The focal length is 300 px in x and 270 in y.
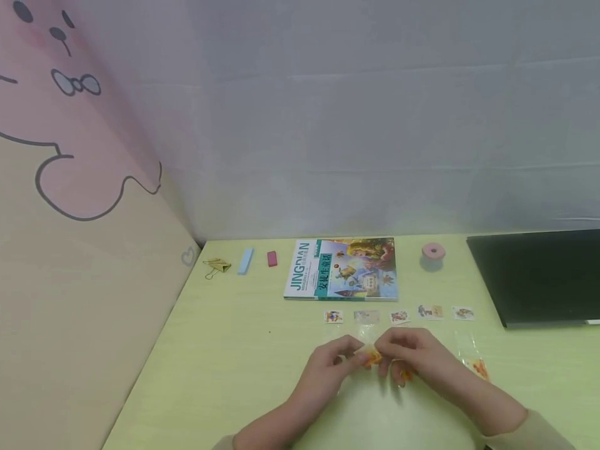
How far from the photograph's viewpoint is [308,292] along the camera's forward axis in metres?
0.618

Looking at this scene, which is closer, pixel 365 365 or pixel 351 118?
pixel 365 365

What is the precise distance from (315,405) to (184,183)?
1.749 ft

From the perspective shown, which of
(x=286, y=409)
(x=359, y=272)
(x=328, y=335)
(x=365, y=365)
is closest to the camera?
(x=286, y=409)

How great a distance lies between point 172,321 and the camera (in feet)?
2.118

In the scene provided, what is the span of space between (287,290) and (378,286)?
0.191m

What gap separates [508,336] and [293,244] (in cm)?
46.9

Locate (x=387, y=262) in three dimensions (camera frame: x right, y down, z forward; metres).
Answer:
(0.189, 0.091, 0.627)

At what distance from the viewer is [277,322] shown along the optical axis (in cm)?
59.5

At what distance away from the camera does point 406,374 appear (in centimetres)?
48.1

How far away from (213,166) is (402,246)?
1.458 feet

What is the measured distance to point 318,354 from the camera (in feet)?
1.432

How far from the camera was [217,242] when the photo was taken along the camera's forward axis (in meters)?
0.798

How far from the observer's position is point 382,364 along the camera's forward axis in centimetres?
43.8

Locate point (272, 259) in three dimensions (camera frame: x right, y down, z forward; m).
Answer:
(-0.064, 0.090, 0.712)

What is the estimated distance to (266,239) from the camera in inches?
29.76

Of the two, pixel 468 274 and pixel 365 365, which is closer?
pixel 365 365

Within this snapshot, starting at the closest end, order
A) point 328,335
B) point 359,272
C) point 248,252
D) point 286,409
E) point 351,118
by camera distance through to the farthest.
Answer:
point 286,409
point 351,118
point 328,335
point 359,272
point 248,252

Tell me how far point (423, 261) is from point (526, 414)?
31.9 centimetres

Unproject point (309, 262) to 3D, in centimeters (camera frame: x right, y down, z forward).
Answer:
(2.1, 9.3, 67.1)

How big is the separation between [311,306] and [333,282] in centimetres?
6.9

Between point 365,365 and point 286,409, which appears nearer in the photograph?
point 286,409

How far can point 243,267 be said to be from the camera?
0.714 m
